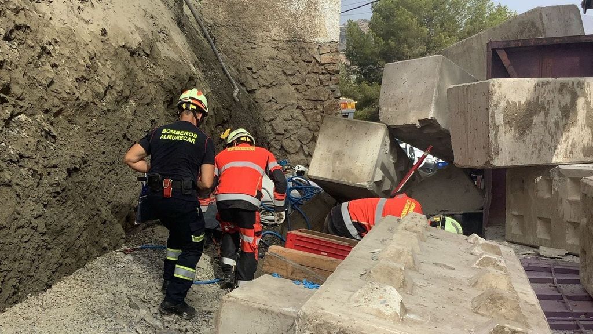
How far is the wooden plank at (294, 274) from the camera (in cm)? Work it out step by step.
Edges: (263, 263), (325, 279)
Real span ≈ 39.6 cm
Span in the image = √((325 − 263)² + (279 − 263)²) = 64 px
Focal length ≈ 500 px
Distance from the camera = focal length × real span / span in the image = 500 × 39.6 / 64 = 309.4 cm
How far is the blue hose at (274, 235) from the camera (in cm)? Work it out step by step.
Edges: (261, 235), (285, 238)
Real span ≈ 27.2 cm
Span in the image = √((285 − 261)² + (238 − 235)²) = 24 px
Distance from the camera = focal length × real span / span in the image = 500 × 27.2 / 24 = 566.7 cm
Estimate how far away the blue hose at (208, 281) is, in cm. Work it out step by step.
Edges: (192, 283), (220, 280)
Real span ≈ 25.3 cm
Span in the image = √((220 − 192)² + (283 − 280)²) = 28 px
Distance from the camera = focal length × real span / span in the image = 500 × 25.3 / 28 = 451.8 cm
